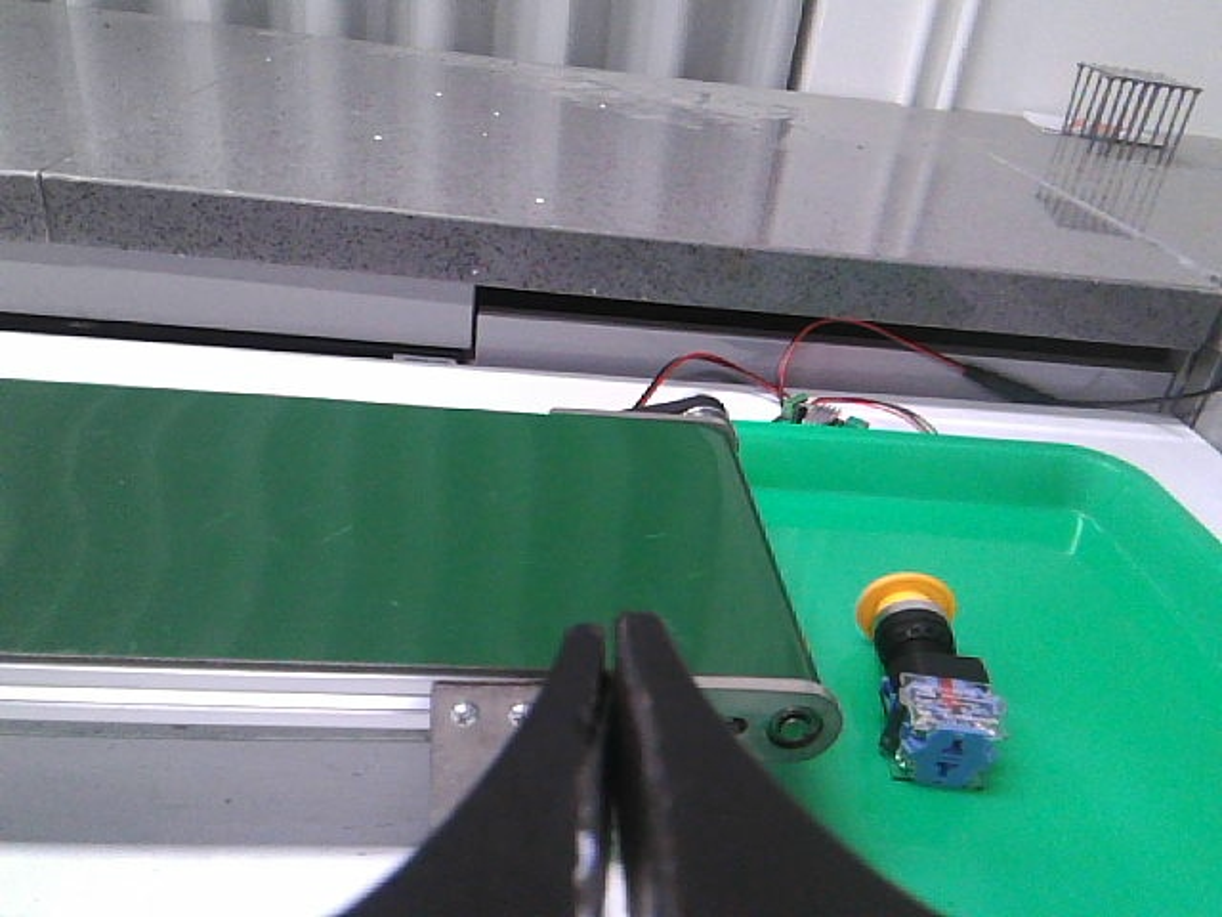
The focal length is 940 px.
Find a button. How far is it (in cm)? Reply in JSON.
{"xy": [930, 673], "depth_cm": 33.1}
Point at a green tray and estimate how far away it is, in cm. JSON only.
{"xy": [1089, 575], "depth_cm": 44.3}
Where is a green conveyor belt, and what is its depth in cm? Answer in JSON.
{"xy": [346, 526], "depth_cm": 30.4}
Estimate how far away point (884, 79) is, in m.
1.11
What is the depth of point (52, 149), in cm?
53.4
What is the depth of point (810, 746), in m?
0.27
